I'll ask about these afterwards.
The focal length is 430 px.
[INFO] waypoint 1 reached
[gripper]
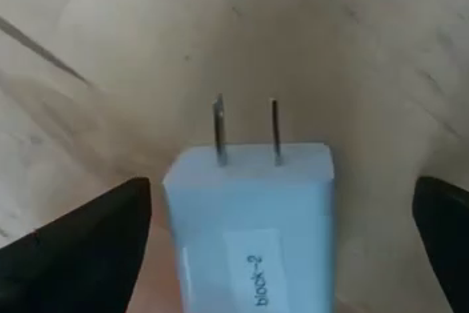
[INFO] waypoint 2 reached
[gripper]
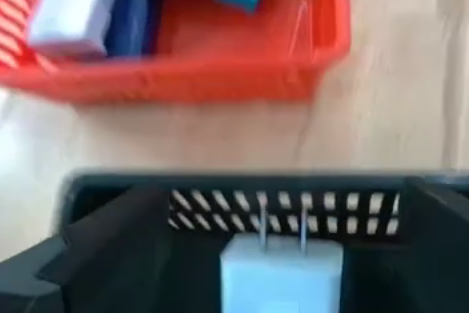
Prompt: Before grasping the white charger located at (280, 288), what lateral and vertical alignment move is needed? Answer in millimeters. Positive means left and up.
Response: [0, -38]

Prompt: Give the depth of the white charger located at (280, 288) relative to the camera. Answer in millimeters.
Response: 130

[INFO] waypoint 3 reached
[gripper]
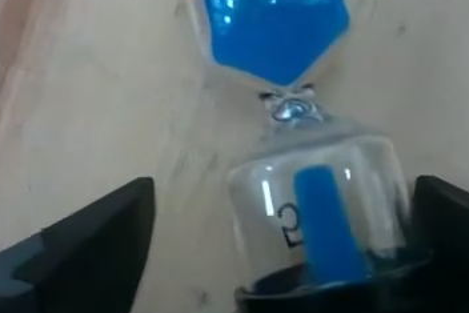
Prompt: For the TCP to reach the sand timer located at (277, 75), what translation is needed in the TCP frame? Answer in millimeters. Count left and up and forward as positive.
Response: [4, 32, -5]

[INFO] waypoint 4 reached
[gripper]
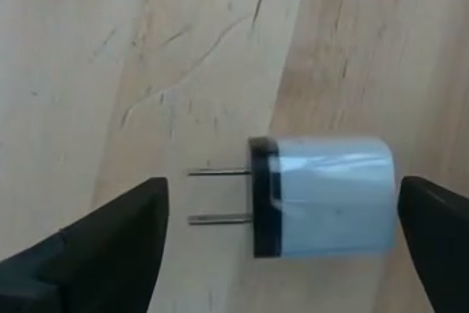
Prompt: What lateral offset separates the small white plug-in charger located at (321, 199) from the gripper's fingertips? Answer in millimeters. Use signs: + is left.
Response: -7

